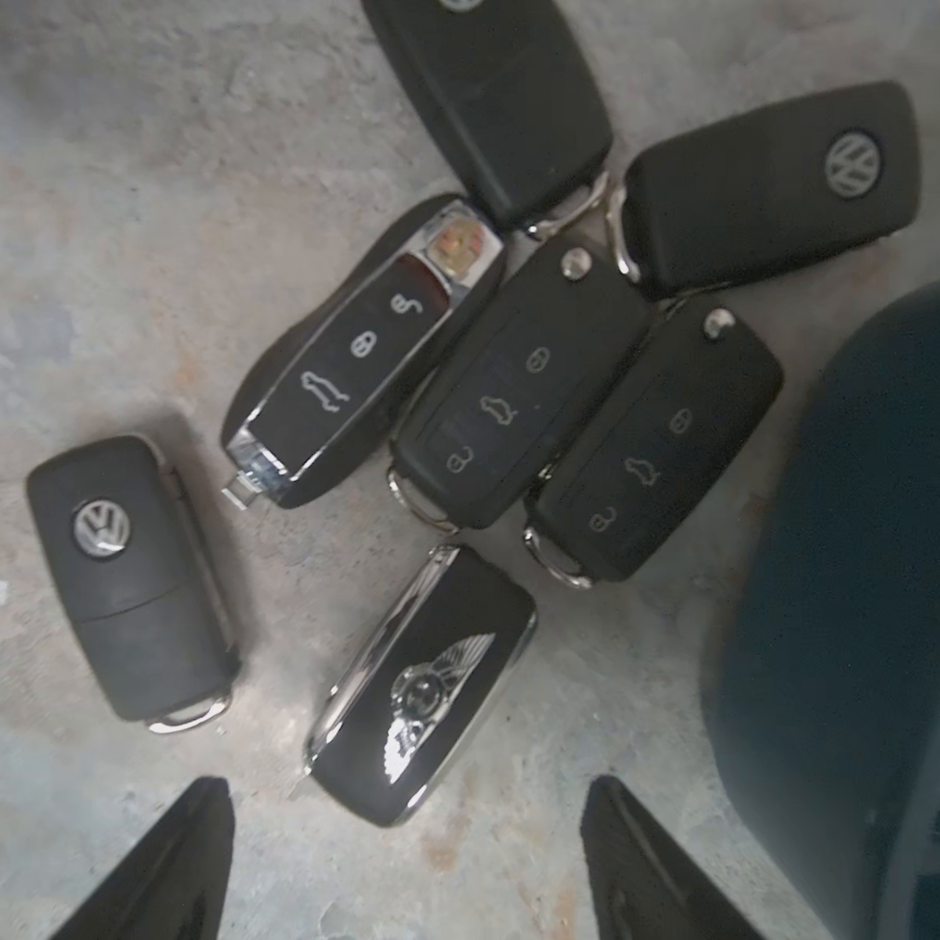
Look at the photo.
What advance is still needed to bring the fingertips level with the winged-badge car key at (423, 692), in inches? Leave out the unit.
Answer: 1.2
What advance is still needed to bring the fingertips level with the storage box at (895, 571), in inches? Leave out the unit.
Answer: 0.5
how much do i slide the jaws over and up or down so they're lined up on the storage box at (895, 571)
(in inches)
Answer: right 3.2, up 1.4
